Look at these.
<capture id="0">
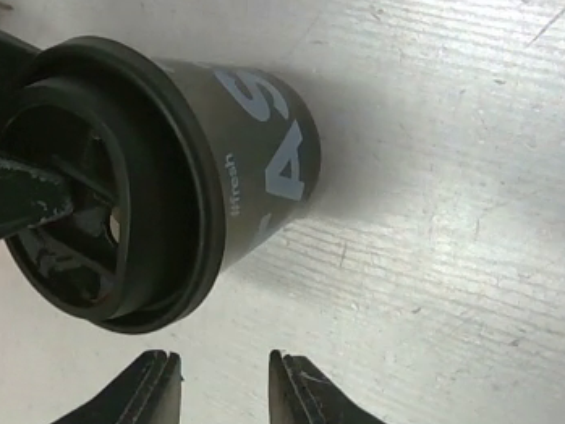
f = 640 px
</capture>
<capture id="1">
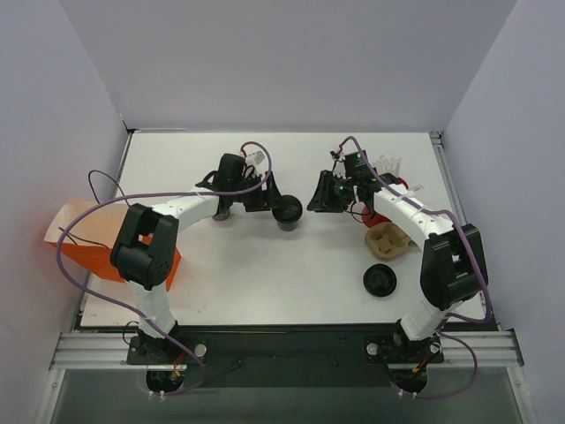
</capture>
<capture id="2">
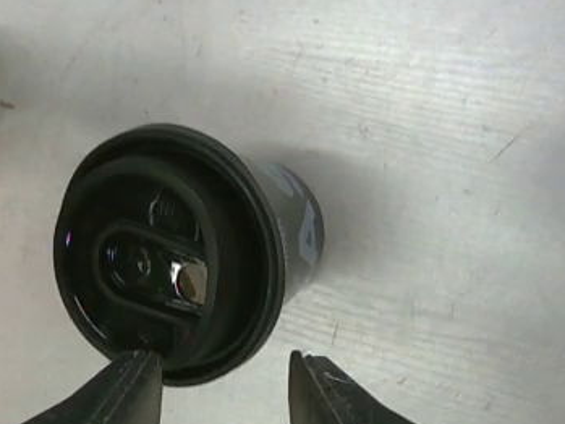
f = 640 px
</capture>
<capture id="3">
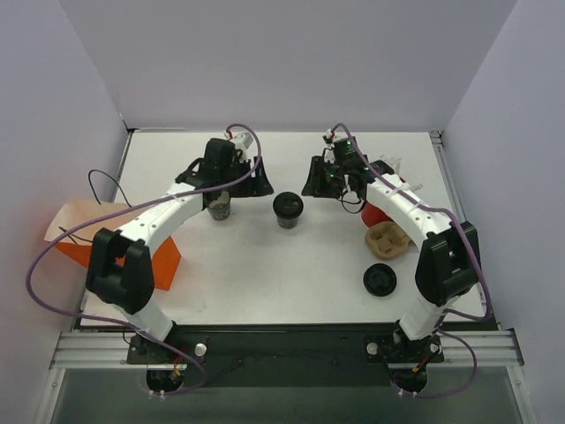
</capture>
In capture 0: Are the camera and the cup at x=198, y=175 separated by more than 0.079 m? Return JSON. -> {"value": true}
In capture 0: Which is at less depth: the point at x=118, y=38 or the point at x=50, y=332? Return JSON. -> {"value": "point at x=118, y=38"}
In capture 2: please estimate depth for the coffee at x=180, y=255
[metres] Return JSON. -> {"value_m": 0.197}
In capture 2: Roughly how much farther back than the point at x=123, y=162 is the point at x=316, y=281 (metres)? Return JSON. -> {"value_m": 0.094}
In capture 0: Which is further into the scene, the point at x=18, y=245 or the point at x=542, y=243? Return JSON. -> {"value": "point at x=542, y=243"}
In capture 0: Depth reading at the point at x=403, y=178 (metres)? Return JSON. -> {"value_m": 0.241}
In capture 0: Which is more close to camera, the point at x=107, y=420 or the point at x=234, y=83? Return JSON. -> {"value": "point at x=107, y=420"}
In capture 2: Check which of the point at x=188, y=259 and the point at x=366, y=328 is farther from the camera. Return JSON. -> {"value": "point at x=366, y=328"}
